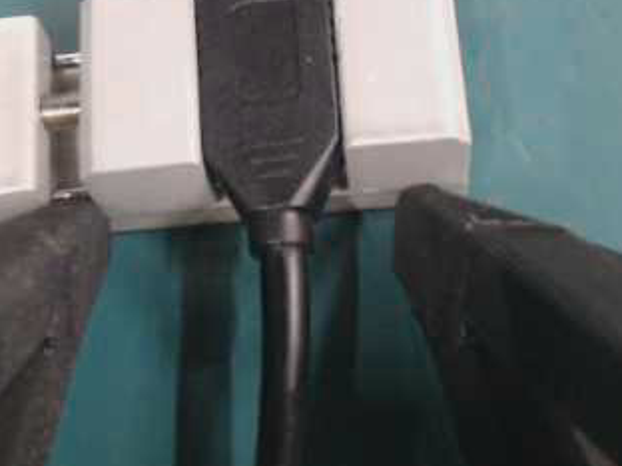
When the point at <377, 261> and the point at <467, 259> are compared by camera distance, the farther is the point at <377, 261>.
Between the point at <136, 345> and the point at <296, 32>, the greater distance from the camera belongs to the point at <136, 345>.
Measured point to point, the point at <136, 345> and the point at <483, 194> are 51 millimeters apart.
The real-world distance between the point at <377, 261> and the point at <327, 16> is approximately 38 millimeters.
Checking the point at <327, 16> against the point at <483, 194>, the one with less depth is the point at <327, 16>.
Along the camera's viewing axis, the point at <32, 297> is 126 millimeters out.
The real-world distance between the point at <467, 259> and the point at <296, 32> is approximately 33 millimeters.
